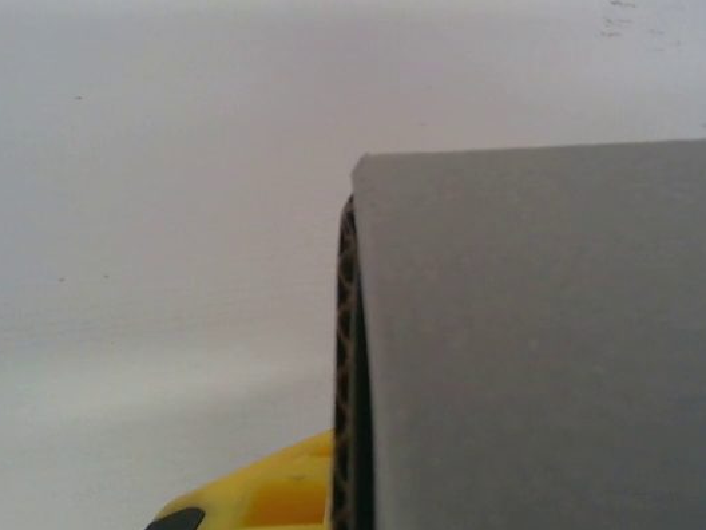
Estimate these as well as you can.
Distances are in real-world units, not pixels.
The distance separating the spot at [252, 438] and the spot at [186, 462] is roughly 1.0 inches.
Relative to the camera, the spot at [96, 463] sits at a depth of 7.6 inches.
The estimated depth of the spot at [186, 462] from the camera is 7.9 inches.
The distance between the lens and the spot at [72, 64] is 9.2 inches.
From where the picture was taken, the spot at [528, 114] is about 11.4 inches away.
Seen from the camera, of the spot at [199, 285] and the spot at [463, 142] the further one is the spot at [463, 142].
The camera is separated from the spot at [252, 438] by 8.2 inches.
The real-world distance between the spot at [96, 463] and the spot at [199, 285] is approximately 2.9 inches.
